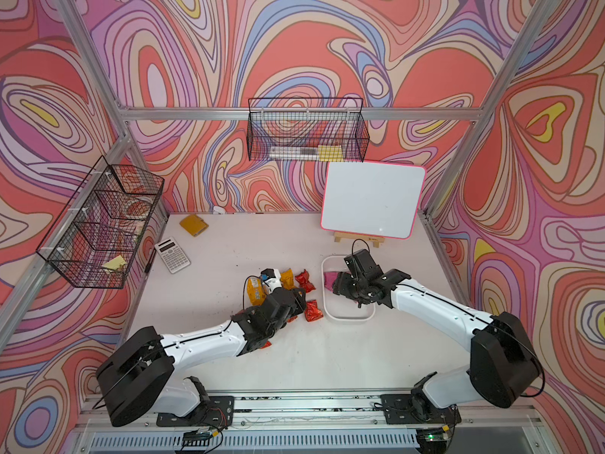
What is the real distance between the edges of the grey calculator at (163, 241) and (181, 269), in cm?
15.6
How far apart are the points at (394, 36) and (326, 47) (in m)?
0.187
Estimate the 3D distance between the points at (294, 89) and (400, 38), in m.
0.324
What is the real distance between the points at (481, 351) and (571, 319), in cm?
42.2
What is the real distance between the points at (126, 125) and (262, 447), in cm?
104.3
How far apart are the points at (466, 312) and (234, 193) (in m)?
0.937
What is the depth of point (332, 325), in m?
0.906
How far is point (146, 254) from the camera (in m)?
1.118
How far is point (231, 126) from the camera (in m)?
0.972
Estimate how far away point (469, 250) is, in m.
1.009
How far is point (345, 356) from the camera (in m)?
0.841
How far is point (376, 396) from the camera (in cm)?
78.5
